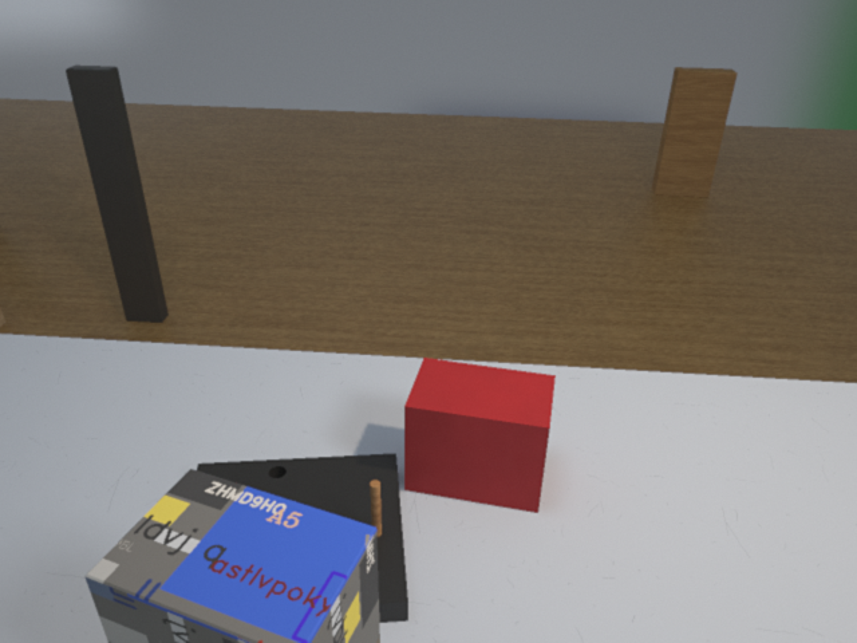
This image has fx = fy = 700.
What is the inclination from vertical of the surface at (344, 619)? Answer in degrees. 0
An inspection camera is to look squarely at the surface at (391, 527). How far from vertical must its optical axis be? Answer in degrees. 0
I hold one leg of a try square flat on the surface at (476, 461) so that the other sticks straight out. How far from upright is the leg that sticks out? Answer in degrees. 90
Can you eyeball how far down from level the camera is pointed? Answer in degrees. 31
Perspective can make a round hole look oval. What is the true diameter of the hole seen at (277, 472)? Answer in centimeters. 1.4
